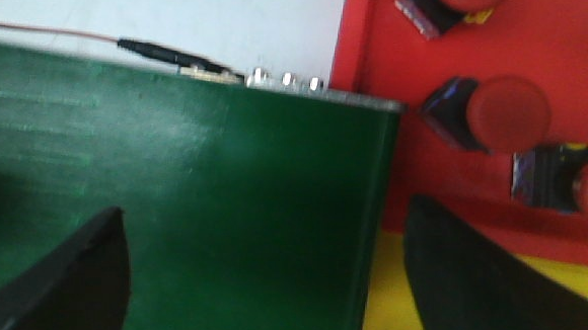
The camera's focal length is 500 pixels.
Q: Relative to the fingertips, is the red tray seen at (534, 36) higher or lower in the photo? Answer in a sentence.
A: The red tray seen at (534, 36) is higher in the photo.
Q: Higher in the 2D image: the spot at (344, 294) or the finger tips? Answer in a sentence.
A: The finger tips are higher in the 2D image.
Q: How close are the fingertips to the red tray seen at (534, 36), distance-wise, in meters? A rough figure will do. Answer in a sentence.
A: The straight-line distance between the gripper tips and the red tray seen at (534, 36) is 0.26 meters.
